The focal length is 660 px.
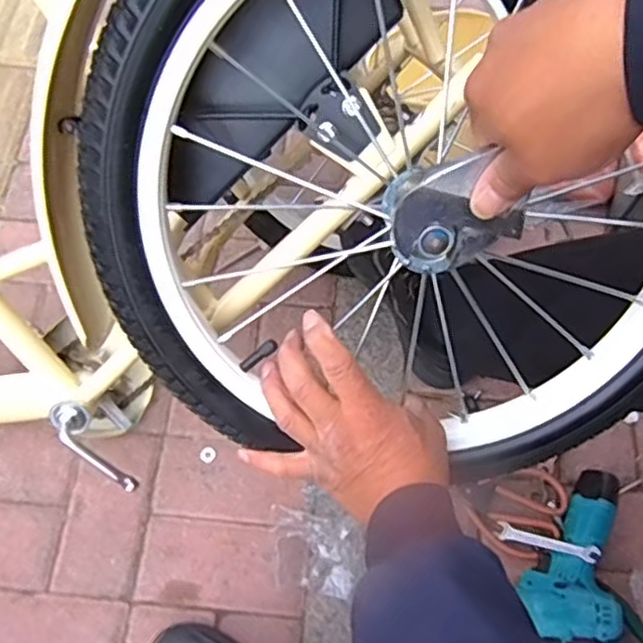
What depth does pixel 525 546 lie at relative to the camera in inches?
29.81

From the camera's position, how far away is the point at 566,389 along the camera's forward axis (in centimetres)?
49.4

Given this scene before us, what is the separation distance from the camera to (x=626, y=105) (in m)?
0.281

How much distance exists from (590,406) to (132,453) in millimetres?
546

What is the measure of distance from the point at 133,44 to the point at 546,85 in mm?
226

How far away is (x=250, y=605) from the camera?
2.429ft

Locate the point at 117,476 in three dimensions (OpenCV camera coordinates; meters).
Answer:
(-0.223, 0.169, 0.713)

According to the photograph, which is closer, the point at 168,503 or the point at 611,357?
the point at 611,357

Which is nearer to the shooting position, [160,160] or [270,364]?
[160,160]

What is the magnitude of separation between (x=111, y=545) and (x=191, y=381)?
0.391 m

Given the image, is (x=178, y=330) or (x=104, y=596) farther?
(x=104, y=596)

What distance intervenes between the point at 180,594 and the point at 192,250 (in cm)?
38.9

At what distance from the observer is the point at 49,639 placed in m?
0.711

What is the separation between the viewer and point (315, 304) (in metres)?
0.905

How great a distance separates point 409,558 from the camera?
0.379 metres

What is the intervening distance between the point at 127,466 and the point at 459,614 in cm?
55.5

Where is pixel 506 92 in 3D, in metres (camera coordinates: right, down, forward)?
(0.085, -0.105, 0.311)

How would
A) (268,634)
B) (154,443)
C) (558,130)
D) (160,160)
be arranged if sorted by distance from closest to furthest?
(558,130)
(160,160)
(268,634)
(154,443)

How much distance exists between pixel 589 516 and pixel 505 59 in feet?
1.951

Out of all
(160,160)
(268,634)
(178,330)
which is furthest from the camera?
(268,634)

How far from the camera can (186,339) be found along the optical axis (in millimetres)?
464

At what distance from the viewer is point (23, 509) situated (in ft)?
2.543

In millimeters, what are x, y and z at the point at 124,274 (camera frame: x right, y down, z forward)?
(-128, -30, 434)
